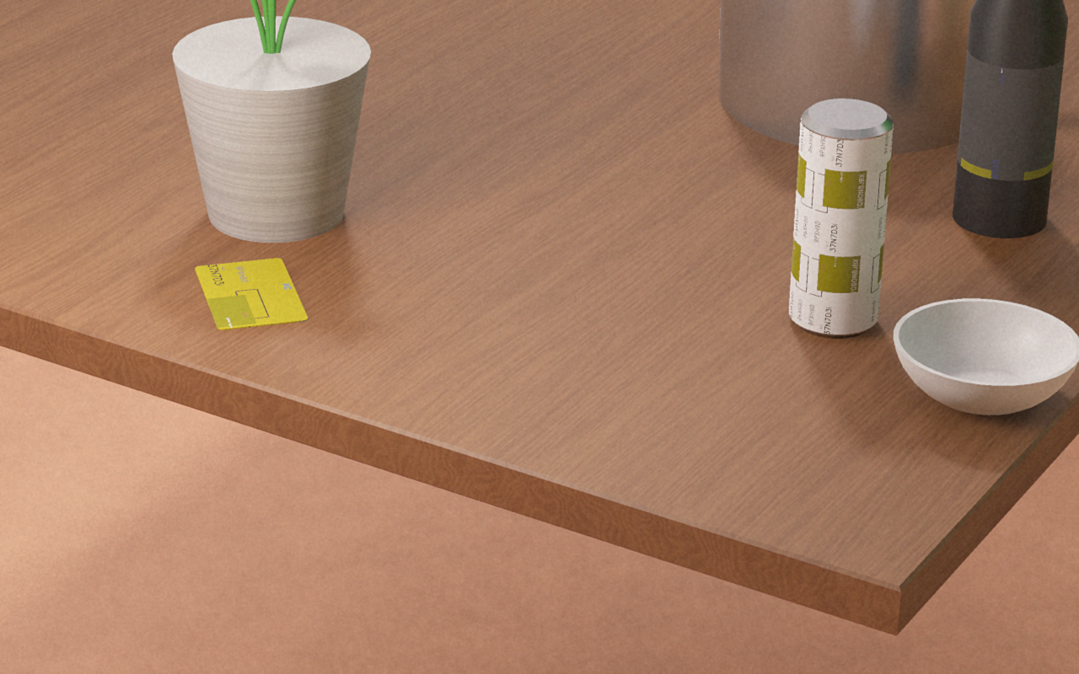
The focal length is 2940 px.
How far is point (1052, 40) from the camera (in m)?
1.802
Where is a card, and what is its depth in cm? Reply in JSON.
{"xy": [250, 294], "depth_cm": 177.0}
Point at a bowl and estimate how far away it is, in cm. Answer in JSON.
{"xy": [985, 354], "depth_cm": 170.0}
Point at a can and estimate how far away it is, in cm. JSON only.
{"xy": [840, 217], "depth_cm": 169.2}
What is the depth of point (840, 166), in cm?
167.7
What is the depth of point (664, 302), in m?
1.771
